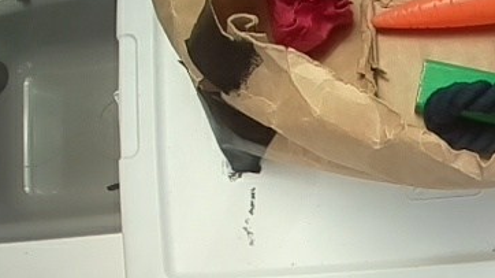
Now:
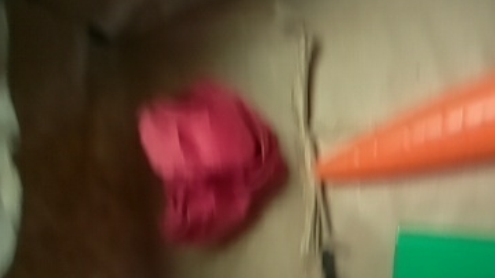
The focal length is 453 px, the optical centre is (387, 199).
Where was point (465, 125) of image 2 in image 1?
[476, 0]
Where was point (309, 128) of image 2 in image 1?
out of view
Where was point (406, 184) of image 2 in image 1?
[431, 41]
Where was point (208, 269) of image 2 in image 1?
hidden
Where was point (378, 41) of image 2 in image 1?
out of view
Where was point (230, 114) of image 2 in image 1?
out of view
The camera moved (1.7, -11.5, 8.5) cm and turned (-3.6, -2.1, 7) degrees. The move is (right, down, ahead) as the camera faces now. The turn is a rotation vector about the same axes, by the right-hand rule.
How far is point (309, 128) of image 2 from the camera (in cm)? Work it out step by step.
Match in image 1: out of view, so can't triangulate
Depth ≈ 19.4 cm
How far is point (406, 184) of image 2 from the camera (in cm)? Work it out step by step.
Match in image 1: (431, 41)
Lens distortion: small
With the camera's turn undone = (431, 41) rotated by (3.6, 2.1, -7) degrees = (427, 2)
Disparity in y = 2 - 184 = -182 px
Pixels from centre = 2 - 199 = -197 px
Depth = (focal length * move down - pixels from centre * move ahead) / disparity = (453 * (-11.5) - (-197) * 8.5) / (-182) = (-5209.5 - (-1674.5)) / (-182) = -3535 / (-182) = 19.4 cm
